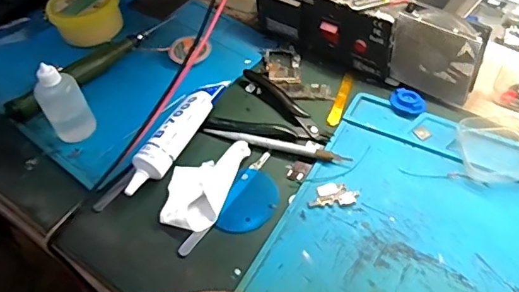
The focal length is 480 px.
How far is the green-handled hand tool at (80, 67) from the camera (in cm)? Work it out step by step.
Edges: (7, 117), (172, 16)
Real span across the view: about 20.9 cm
Apparent span = sqrt((172 - 7)^2 + (117 - 16)^2) = 193 px
Distance from the camera = focal length * real span / apparent span = 480 * 20.9 / 193 = 52.0 cm
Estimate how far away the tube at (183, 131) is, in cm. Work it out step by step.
Edges: (218, 82), (127, 196)
Real span across the view: about 13.4 cm
Apparent span = sqrt((218 - 127)^2 + (196 - 82)^2) = 146 px
Distance from the camera = focal length * real span / apparent span = 480 * 13.4 / 146 = 44.1 cm
